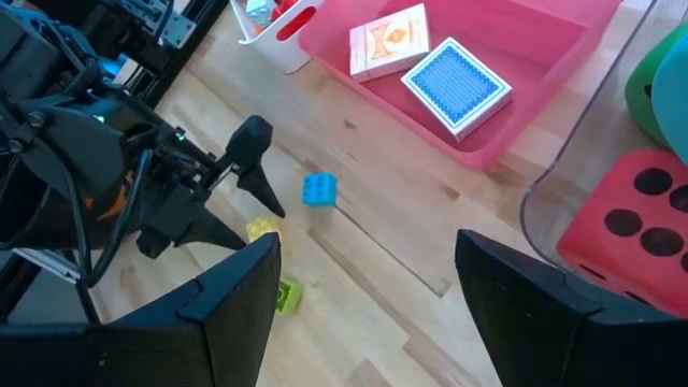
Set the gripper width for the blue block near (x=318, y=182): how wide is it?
It measures about 3.6 centimetres.

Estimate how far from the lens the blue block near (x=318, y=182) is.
38.3 centimetres or so.

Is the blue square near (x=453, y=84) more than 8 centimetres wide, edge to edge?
no

